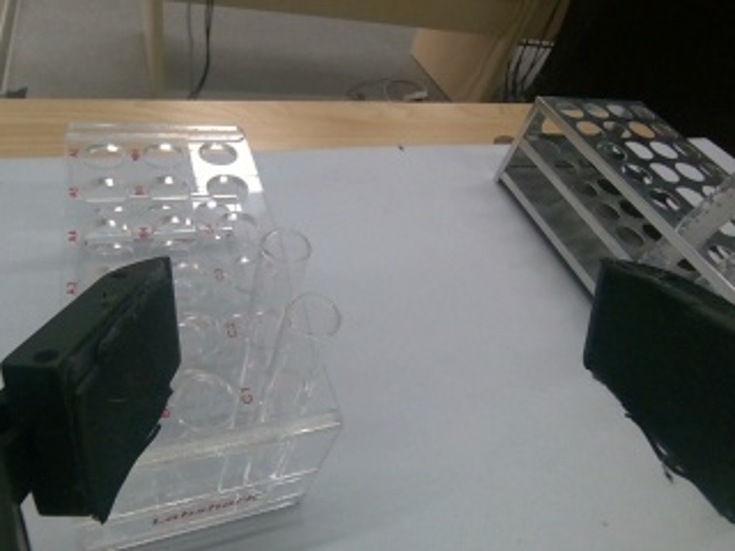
Question: Work out how far the spot at (21, 338) is from the spot at (5, 72). Use centimetres. A rough figure will do.
Answer: 169 centimeters

Question: Work out how far the spot at (403, 44) is from the spot at (19, 428). Use centimetres. A rough figure will do.
Answer: 253 centimeters

Question: Work out how far the spot at (318, 30) is from the spot at (290, 79). Use centimetres. A rough figure will do.
Answer: 51 centimeters

Question: Tell me the distance between the camera and the spot at (19, 428). Use centimetres. A rough figure will do.
Answer: 6 centimeters

